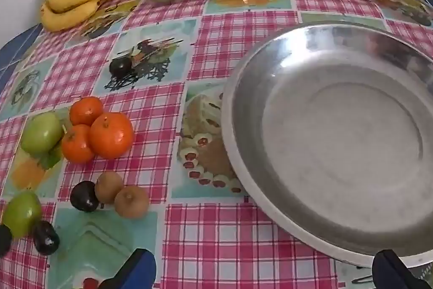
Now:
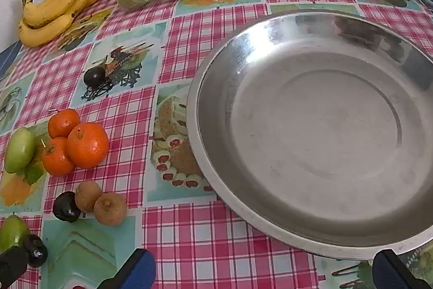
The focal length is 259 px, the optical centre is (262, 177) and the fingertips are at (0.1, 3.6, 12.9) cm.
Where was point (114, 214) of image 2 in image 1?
[135, 208]
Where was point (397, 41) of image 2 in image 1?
[425, 62]
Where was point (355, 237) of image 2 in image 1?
[374, 247]
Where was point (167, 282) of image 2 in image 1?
[187, 281]
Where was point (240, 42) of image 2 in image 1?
[275, 47]
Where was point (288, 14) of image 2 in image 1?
[320, 24]
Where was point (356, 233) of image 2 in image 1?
[376, 243]
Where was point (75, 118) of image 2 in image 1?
[98, 106]
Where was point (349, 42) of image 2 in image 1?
[377, 58]
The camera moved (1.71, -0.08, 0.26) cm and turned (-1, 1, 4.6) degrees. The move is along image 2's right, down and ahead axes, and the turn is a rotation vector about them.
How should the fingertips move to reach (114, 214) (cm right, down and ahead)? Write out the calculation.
Same point in image 1: (135, 208)
Lens distortion: too large to triangulate
Depth by eye ≈ 16.0 cm
Right of the camera ≈ -10.5 cm
Down from the camera ≈ 2.6 cm
Offset = (right, down, depth) - fingertips = (-10.5, 2.6, 16.0) - (0.1, 3.6, 12.9) = (-10.6, -1.0, 3.1) cm
Between the fingers? no
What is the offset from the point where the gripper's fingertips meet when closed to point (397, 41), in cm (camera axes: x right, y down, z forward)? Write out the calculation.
Same point in image 1: (425, 62)
Lens distortion: too large to triangulate
Depth by eye ≈ 19.9 cm
Right of the camera ≈ 13.0 cm
Down from the camera ≈ -13.1 cm
Offset = (right, down, depth) - fingertips = (13.0, -13.1, 19.9) - (0.1, 3.6, 12.9) = (12.9, -16.7, 7.0) cm
Between the fingers? no
